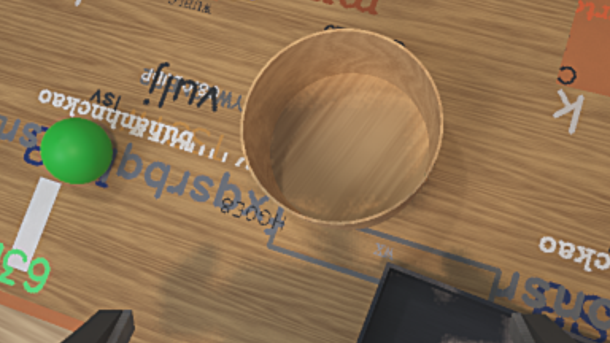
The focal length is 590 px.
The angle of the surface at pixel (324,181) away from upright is 90°.
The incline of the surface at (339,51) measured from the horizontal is 86°.
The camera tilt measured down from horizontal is 74°.
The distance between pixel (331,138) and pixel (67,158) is 15cm.
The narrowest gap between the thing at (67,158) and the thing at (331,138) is 9cm.
